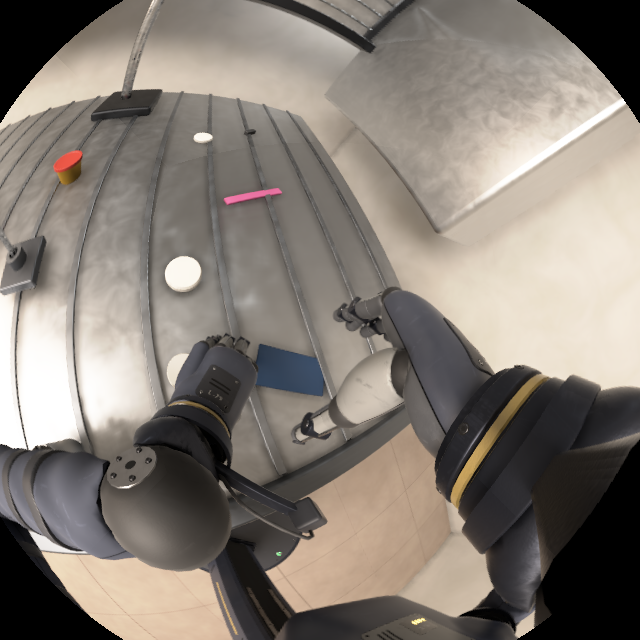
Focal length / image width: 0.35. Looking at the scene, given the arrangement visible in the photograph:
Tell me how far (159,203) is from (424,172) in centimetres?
77.4

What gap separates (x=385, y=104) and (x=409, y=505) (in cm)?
235.2

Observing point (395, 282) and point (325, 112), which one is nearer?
point (395, 282)

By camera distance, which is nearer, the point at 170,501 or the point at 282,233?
the point at 170,501

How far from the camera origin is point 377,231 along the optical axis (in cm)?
169.4

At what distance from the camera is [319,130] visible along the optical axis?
1553 millimetres

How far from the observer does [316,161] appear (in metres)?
0.721

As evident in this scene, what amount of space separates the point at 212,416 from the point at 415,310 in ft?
0.474

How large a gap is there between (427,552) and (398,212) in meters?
2.903

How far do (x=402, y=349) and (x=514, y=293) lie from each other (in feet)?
4.537

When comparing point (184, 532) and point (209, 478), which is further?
point (209, 478)

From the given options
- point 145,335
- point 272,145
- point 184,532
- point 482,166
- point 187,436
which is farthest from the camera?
point 272,145

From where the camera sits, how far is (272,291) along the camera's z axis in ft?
1.379

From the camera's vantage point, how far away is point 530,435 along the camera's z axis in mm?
32

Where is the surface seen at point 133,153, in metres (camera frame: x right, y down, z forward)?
(-0.489, -0.437, 0.330)

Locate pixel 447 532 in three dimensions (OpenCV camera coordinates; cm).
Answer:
(123.7, 206.1, 123.8)

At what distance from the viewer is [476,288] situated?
45.38 inches

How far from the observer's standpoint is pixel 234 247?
409 millimetres

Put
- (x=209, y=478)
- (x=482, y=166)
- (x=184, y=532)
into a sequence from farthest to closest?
(x=482, y=166), (x=209, y=478), (x=184, y=532)

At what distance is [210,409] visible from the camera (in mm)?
142

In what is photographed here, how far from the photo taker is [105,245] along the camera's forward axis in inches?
10.27

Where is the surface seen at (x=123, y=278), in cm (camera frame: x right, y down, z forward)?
(-32.6, -6.9, 27.1)

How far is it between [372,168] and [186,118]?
1.552 metres
